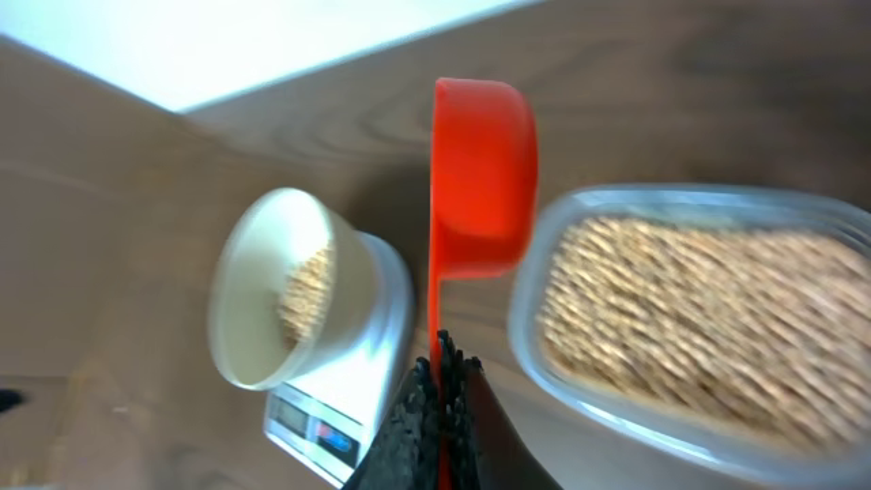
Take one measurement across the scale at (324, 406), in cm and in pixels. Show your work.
True size ≈ 21.0 cm
Edge pixels: (298, 458), (404, 267)
Size in the image = √((404 − 298)² + (458 − 267)²) = 218 px
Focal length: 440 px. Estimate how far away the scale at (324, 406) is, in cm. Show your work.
Distance = focal length × true size ÷ size in the image = 440 × 21.0 ÷ 218 = 42.4 cm
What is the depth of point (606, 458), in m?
0.268
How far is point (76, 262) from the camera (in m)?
0.886
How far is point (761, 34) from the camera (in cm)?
27.5
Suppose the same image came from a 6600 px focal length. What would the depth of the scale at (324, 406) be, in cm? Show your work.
Distance = focal length × true size ÷ size in the image = 6600 × 21.0 ÷ 218 = 635.8 cm
